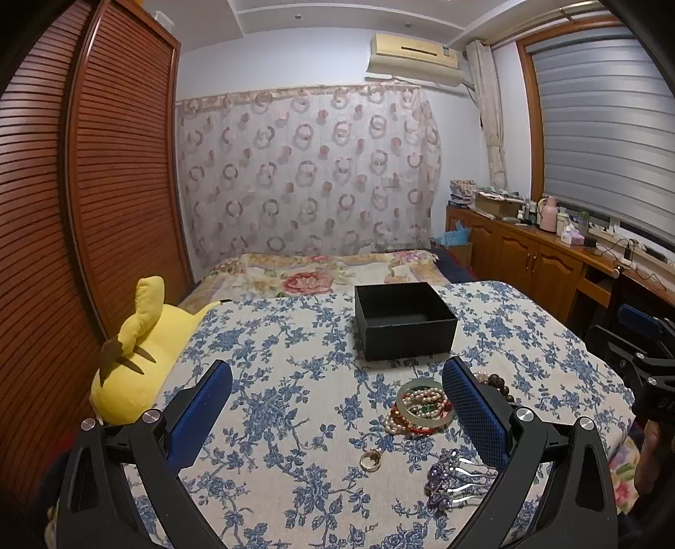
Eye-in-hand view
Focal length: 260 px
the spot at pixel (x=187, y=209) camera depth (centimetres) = 197.3
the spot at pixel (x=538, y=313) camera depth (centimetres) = 40.9
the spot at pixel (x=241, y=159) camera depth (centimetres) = 188.4
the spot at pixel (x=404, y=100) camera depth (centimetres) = 180.2
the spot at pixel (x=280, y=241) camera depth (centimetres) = 221.6
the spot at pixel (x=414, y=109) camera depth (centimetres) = 184.2
